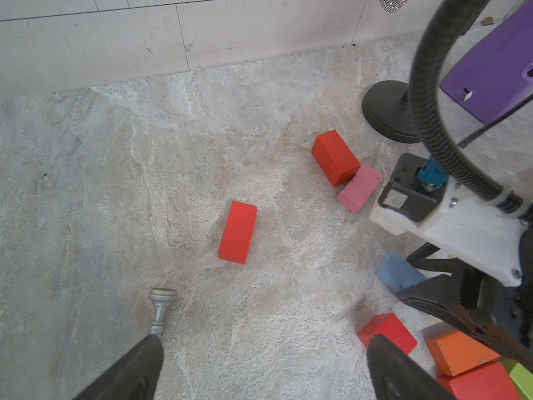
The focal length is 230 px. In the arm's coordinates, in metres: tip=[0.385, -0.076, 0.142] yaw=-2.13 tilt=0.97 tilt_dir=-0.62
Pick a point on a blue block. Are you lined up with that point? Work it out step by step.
Blue block: pixel (396, 273)
Where the gripper would land, going straight down: (255, 341)
Offset right in the image ~ 0.140 m
Offset up in the image ~ 0.056 m
Image right, in the arm's axes = (cos(yaw), sin(yaw)) = (cos(-2.13), sin(-2.13)) = (-0.531, -0.848)
Image up, in the arm's axes = (-sin(yaw), cos(yaw)) = (0.848, -0.531)
Move = offset right * image right + offset up * image up = 0.140 * (-0.531, -0.848) + 0.056 * (0.848, -0.531) = (-0.027, -0.148) m
Target = tip + move = (0.385, -0.076) + (-0.027, -0.148) = (0.358, -0.224) m
Distance to move = sqrt((-0.027)**2 + (-0.148)**2) = 0.150 m
Lined up (within 0.02 m)? 0.150 >= 0.02, so no
